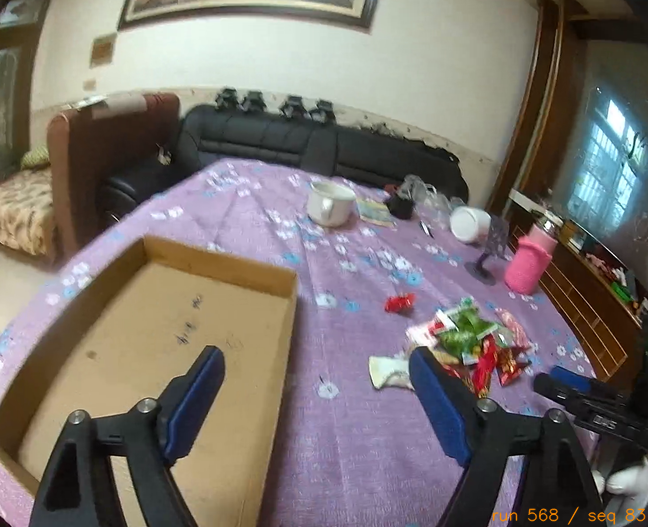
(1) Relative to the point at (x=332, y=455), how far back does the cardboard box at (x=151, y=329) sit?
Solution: 1.8 inches
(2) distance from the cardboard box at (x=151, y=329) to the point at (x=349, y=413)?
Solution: 7.9 inches
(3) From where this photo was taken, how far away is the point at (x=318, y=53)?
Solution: 53.0 inches
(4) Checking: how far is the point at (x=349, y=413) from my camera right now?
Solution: 8.3 inches
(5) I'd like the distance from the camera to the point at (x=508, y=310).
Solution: 16.2 inches
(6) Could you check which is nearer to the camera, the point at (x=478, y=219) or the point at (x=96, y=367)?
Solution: The point at (x=96, y=367)
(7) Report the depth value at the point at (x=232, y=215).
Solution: 17.5 inches
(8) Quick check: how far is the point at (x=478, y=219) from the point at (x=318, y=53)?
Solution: 58.4 inches
